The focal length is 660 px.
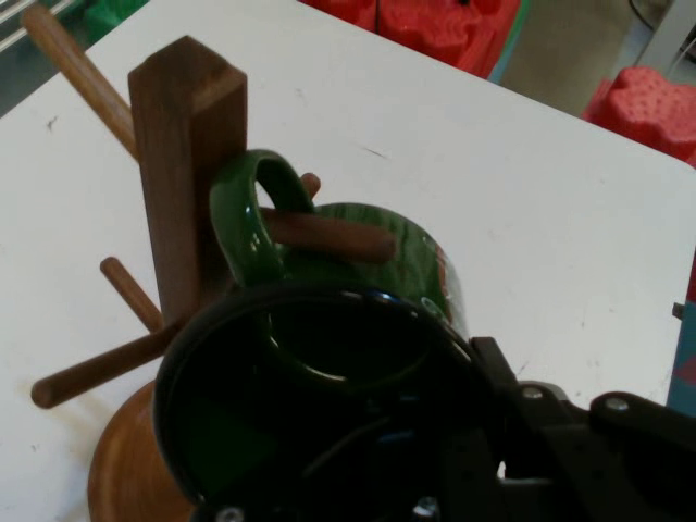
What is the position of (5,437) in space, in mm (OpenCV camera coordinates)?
(-216, 112, 418)

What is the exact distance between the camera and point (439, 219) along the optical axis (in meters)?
0.573

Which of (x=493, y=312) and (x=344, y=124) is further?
(x=344, y=124)

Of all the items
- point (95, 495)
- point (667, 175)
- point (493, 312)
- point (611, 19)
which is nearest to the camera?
point (95, 495)

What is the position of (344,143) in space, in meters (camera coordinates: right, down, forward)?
(-0.004, -0.109, 0.613)

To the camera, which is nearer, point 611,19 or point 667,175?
point 667,175

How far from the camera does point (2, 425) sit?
422mm

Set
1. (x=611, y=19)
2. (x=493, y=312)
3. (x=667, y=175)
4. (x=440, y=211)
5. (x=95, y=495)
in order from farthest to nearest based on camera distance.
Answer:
(x=611, y=19)
(x=667, y=175)
(x=440, y=211)
(x=493, y=312)
(x=95, y=495)

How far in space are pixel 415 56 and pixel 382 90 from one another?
7.1cm

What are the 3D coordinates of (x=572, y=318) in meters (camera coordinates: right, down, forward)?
(0.179, 0.046, 0.529)

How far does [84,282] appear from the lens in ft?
1.606

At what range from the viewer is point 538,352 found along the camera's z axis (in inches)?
19.90

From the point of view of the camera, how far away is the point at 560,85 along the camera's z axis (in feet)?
5.325

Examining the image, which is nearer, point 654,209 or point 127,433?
point 127,433

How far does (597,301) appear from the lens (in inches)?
21.36

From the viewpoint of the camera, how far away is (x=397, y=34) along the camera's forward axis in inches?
32.30

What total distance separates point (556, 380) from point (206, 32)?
18.88 inches

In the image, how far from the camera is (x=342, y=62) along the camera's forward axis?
680 mm

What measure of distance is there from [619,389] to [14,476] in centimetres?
41.8

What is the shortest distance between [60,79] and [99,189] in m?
0.140

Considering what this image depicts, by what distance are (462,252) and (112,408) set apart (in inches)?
11.66

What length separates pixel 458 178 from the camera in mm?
605

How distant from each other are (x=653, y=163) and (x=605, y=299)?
0.188m
